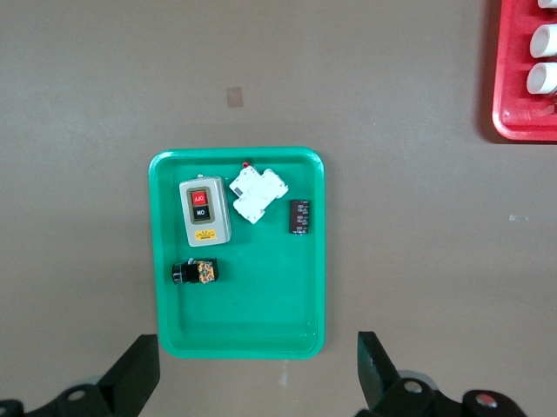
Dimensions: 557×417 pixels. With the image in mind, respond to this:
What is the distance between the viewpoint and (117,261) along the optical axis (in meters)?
0.555

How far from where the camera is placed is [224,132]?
0.518m

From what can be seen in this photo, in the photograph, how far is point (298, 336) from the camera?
0.554m

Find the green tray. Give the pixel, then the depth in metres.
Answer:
(165, 261), 0.525 metres

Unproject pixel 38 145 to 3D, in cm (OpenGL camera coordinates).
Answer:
(-38.8, 10.7, -53.5)

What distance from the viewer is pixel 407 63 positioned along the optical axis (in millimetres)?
493

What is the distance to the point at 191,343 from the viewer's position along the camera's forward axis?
552mm

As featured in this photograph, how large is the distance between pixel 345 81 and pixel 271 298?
0.357 m

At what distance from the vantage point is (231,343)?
21.73 inches

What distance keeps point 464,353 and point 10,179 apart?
79.5 centimetres

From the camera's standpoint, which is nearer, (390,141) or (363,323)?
(390,141)

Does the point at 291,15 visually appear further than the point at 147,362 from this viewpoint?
Yes

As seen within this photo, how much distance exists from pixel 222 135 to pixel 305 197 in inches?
6.33

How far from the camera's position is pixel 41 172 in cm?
54.1

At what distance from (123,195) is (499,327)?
0.644 m

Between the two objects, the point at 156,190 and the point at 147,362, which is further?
the point at 156,190

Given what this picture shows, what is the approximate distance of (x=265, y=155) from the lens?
1.642 ft

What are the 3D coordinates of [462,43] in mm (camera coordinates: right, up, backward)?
(263, 246, -485)
